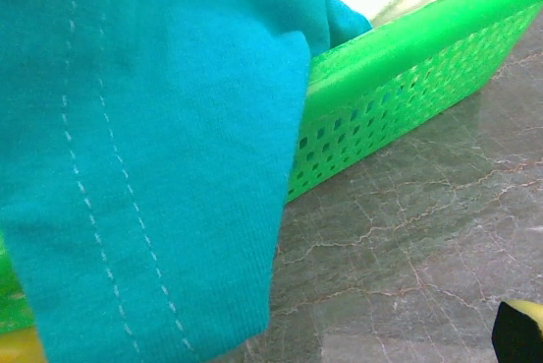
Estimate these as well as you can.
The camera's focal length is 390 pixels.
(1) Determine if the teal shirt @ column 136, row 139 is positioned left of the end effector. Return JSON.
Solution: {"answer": true}
